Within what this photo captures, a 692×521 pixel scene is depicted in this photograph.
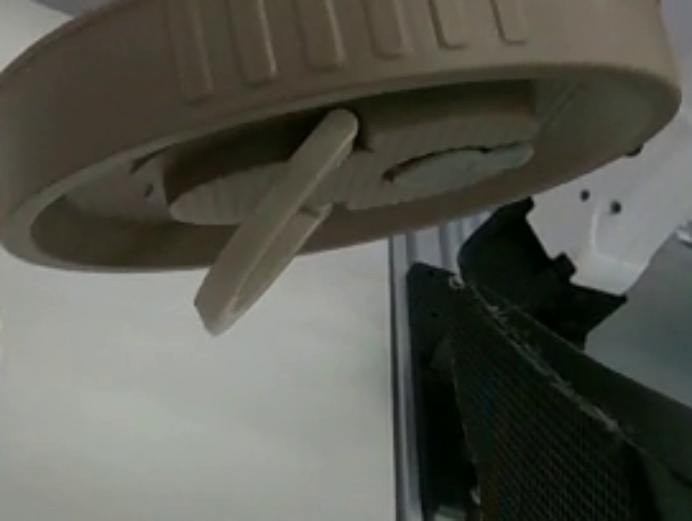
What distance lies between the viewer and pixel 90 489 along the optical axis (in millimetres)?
523

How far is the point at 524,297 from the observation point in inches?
23.12

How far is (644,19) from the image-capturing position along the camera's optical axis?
0.473 feet

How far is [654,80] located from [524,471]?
61 mm

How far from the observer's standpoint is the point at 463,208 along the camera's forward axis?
0.705 ft

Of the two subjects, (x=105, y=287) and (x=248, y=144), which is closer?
(x=248, y=144)

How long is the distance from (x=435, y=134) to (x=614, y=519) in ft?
0.24

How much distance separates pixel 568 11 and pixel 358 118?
3.3cm

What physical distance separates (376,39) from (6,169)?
5.6 centimetres

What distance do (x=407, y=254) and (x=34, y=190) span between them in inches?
25.41

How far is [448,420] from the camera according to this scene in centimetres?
66.6

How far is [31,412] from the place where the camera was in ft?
1.75

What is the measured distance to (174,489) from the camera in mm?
547

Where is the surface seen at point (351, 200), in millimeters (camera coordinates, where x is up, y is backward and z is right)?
(11, -183, 1)

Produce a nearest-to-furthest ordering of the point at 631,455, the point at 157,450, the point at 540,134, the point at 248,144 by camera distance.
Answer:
1. the point at 631,455
2. the point at 248,144
3. the point at 540,134
4. the point at 157,450

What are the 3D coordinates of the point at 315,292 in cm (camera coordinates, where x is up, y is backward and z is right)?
(-2.1, -69.9, -2.3)

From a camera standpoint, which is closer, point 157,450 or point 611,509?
point 611,509

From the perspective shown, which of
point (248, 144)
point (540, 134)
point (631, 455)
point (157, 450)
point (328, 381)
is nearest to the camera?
point (631, 455)

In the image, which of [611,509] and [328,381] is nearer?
[611,509]

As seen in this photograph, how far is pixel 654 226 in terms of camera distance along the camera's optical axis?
560 mm

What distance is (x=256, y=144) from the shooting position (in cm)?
15.1

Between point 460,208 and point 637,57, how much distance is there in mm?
79

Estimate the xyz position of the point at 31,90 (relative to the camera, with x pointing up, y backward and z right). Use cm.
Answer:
(2.3, -13.0, -4.3)
